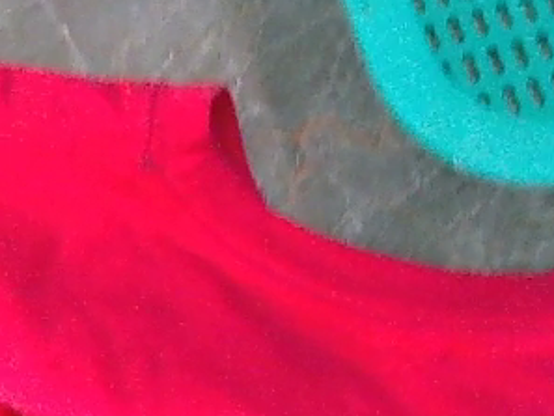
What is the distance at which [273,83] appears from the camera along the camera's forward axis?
260mm

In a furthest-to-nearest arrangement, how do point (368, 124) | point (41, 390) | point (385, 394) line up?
point (368, 124)
point (385, 394)
point (41, 390)

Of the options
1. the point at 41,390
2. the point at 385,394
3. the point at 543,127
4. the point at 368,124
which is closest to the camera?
the point at 543,127

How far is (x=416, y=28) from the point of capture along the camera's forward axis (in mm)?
146

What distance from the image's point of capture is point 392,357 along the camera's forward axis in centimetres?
22.2

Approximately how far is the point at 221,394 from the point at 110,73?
0.128 meters

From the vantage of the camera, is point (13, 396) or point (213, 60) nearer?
point (13, 396)

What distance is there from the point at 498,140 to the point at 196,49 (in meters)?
0.150

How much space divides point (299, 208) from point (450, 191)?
51mm

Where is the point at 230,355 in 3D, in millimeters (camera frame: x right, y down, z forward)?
(-13, 42, 204)

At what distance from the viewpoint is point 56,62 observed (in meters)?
0.265

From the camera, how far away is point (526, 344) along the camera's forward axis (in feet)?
0.731

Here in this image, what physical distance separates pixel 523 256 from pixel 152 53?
0.146 m

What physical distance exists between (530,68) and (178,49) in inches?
4.84

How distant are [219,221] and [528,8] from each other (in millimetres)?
135

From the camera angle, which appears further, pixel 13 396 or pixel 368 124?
pixel 368 124

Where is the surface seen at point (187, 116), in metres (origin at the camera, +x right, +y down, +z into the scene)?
(-0.028, -0.028, 0.232)

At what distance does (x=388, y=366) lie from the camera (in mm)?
221

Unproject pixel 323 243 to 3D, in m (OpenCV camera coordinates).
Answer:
(0.015, 0.012, 0.236)

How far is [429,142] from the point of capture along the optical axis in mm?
141

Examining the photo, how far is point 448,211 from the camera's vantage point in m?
0.245

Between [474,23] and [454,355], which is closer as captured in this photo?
[454,355]

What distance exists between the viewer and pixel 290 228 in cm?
23.8
